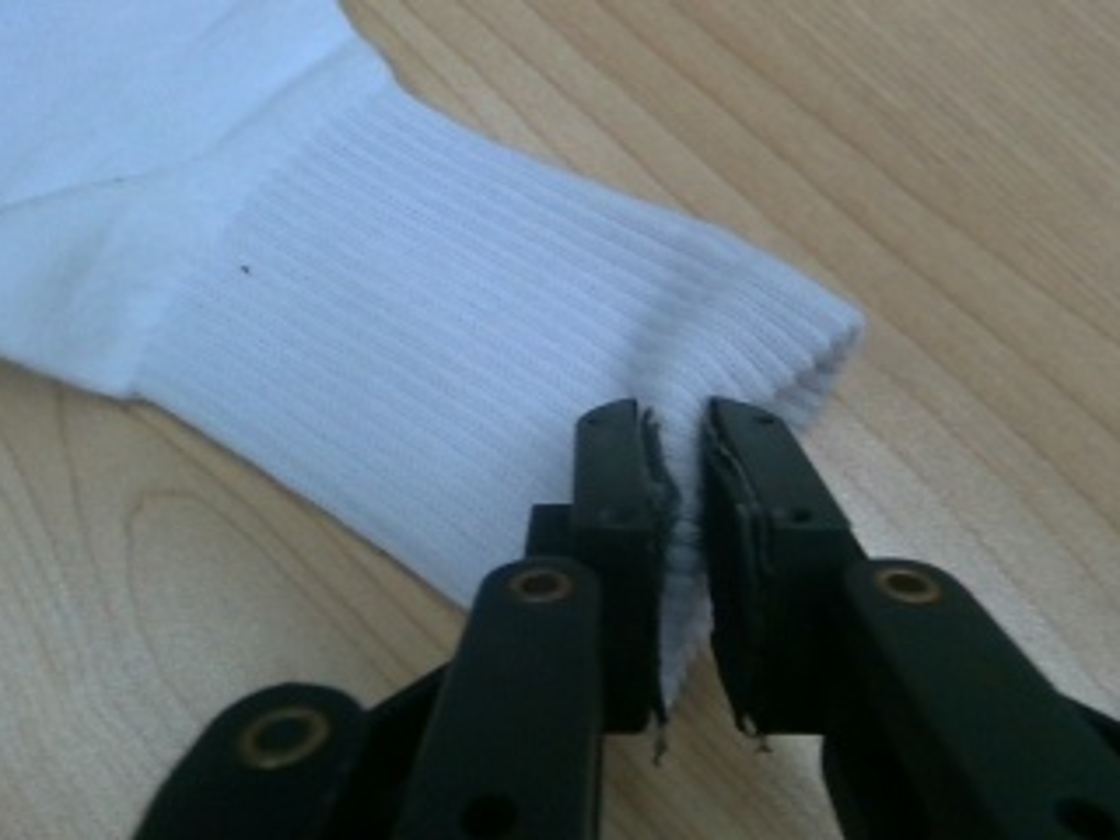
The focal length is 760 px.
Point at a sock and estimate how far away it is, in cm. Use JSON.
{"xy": [257, 253], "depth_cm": 11.8}
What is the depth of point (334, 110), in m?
0.140
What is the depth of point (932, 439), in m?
0.121
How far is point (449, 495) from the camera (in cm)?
10.0
